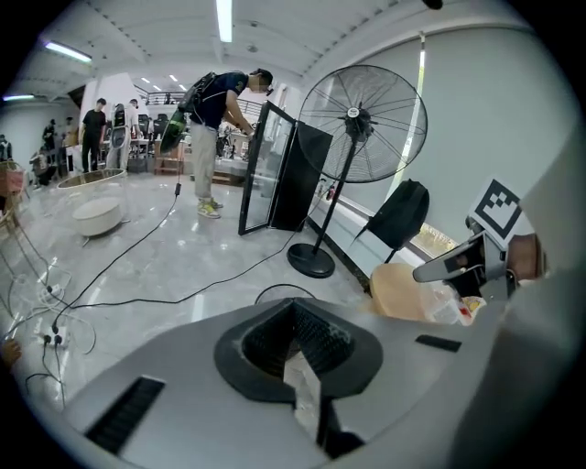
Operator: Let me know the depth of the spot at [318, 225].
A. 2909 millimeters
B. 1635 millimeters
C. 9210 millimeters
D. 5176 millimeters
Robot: B.
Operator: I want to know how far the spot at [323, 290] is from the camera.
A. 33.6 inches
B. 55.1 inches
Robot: A.
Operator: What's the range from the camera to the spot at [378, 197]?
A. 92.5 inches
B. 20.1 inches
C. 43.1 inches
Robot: C.
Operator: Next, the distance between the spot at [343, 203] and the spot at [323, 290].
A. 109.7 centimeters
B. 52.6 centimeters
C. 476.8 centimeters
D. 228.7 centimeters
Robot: A.
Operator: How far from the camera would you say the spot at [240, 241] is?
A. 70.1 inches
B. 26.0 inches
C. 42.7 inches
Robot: C.
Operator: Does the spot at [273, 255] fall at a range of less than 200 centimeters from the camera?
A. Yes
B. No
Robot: A.
